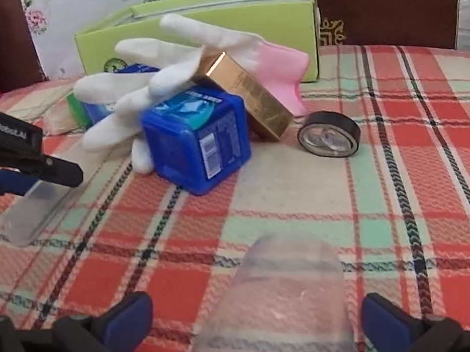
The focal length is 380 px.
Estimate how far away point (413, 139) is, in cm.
28.2
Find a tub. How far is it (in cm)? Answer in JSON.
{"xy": [199, 144], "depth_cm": 23.2}
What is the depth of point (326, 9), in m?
0.464
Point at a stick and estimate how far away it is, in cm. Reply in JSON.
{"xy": [36, 210], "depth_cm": 24.7}
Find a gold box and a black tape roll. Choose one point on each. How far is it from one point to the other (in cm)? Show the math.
Gold box: at (250, 92), depth ≈ 26.8 cm
Black tape roll: at (329, 134), depth ≈ 26.8 cm
Offset across the image ≈ 6.6 cm
Depth offset = 26.8 − 26.8 = 0.0 cm
Straight-line distance = √(offset across the image² + depth offset²) = √(6.6² + 0.0²) = 6.6 cm
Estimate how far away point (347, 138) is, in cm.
26.3
